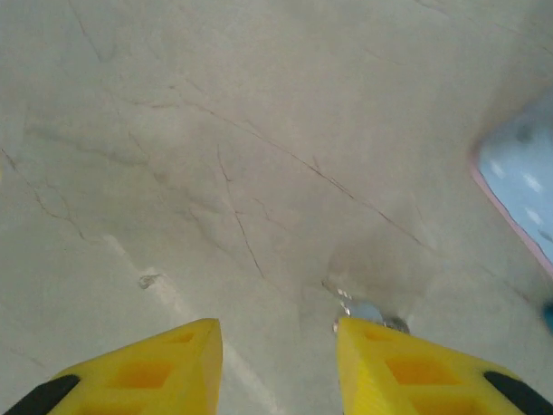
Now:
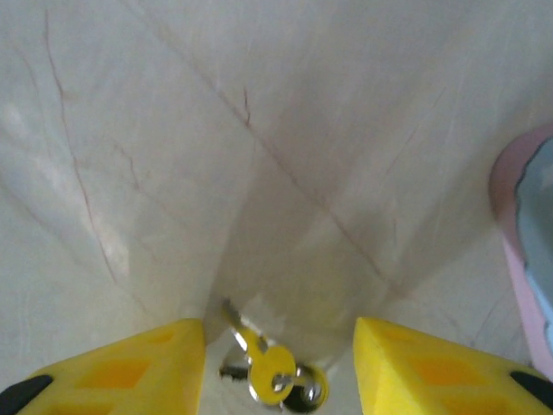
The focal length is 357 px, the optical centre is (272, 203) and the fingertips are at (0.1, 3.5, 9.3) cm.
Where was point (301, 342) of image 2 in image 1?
[381, 300]
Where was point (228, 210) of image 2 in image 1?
[318, 221]
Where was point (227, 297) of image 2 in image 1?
[326, 276]
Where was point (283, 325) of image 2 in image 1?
[365, 290]
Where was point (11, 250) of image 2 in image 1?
[207, 267]
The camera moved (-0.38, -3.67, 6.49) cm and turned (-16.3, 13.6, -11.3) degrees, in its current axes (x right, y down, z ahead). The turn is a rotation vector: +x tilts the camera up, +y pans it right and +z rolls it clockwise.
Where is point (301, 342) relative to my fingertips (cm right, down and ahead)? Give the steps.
Match in image 1: (381, 300)
Lens distortion: small
With the camera's turn undone = (381, 300) rotated by (16.3, -13.6, 11.3) degrees = (281, 205)
Shift in y = 205 − 342 = -137 px
Pixels from centre = 205 − 203 = 2 px
Depth = (focal length × move down − pixels from centre × move ahead) ÷ shift = (357 × (-3.67) − 2 × 6.49) ÷ (-137) = (-1310.19 − 12.98) ÷ (-137) = -1323.17 ÷ (-137) = 9.7 cm
Right of the camera = (x − centre x) × depth ÷ focal length = (301 − 272) × 9.7 ÷ 357 = 0.8 cm
Down from the camera = (y − centre y) × depth ÷ focal length = (342 − 203) × 9.7 ÷ 357 = 3.8 cm
Offset = (right, down, depth) − fingertips = (0.8, 3.8, 9.7) − (0.1, 3.5, 9.3) = (0.7, 0.3, 0.4) cm
Would closing now pinch that exact spot? yes
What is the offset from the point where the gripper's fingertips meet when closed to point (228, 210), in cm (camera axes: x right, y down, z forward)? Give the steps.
Match in image 1: (318, 221)
Lens distortion: small
With the camera's turn undone = (318, 221) rotated by (16.3, -13.6, 11.3) degrees = (239, 119)
Shift in y = 119 − 210 = -91 px
Pixels from centre = 119 − 203 = -84 px
Depth = (focal length × move down − pixels from centre × move ahead) ÷ shift = (357 × (-3.67) − (-84) × 6.49) ÷ (-91) = (-1310.19 − (-545.16)) ÷ (-91) = -765.03 ÷ (-91) = 8.4 cm
Right of the camera = (x − centre x) × depth ÷ focal length = (228 − 272) × 8.4 ÷ 357 = -1.0 cm
Down from the camera = (y − centre y) × depth ÷ focal length = (210 − 203) × 8.4 ÷ 357 = 0.2 cm
Offset = (right, down, depth) − fingertips = (-1.0, 0.2, 8.4) − (0.1, 3.5, 9.3) = (-1.1, -3.3, -0.9) cm
Would closing now pinch that exact spot? no
